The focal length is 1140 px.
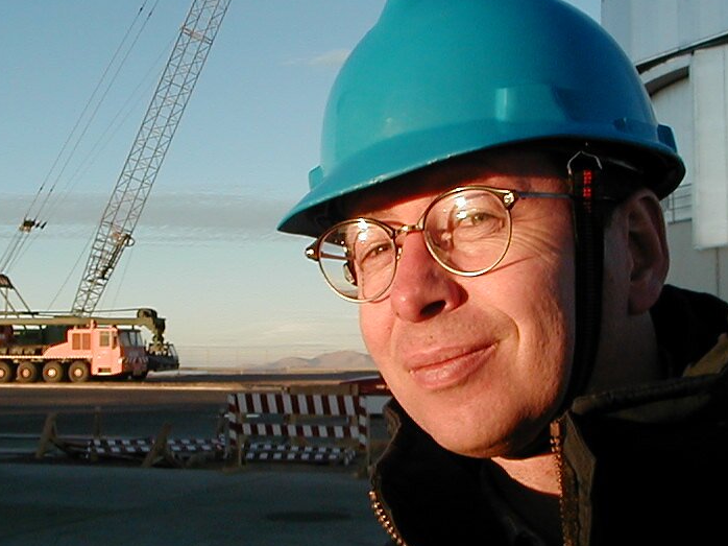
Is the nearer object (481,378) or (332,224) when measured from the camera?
(481,378)

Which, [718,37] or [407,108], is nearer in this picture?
[407,108]

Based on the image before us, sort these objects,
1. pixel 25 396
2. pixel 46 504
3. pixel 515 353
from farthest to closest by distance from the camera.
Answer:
pixel 25 396
pixel 46 504
pixel 515 353

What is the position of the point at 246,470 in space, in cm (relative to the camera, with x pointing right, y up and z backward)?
(-146, -245, -1420)

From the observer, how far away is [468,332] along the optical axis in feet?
5.27

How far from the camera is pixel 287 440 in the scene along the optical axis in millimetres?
17158

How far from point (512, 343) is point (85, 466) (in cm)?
1358

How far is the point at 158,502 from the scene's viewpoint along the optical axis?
1120 cm

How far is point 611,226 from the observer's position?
169 centimetres

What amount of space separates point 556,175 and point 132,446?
1426cm

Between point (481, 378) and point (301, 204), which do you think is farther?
point (301, 204)

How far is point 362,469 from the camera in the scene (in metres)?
13.4

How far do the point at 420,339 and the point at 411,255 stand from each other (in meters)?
0.13

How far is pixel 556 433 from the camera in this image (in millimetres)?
1503

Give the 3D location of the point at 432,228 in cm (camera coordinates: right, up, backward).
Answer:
(10, 7, -167)

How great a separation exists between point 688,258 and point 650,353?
63.6 feet

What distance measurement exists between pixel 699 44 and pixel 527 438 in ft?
62.9

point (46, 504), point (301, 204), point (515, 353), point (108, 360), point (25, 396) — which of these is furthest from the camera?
point (108, 360)

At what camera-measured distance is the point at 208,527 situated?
9707mm

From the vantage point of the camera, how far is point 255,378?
56.5 meters

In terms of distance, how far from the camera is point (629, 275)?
1.73 metres

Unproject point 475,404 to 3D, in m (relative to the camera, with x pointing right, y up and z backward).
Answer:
(0.16, -0.18, -1.61)

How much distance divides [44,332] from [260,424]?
118 ft
